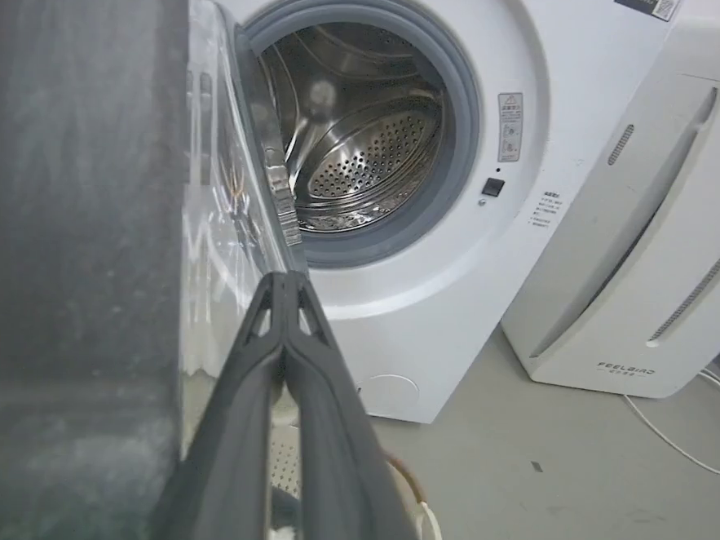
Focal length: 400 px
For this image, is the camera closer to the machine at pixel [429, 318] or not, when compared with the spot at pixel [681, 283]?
Yes
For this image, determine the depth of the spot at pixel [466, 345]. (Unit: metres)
0.662 metres
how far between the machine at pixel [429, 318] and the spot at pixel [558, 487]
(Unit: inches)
17.7 inches
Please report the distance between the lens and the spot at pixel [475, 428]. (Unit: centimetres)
84.1 centimetres
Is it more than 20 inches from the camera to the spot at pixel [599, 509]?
Yes
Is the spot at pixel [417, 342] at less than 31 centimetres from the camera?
No
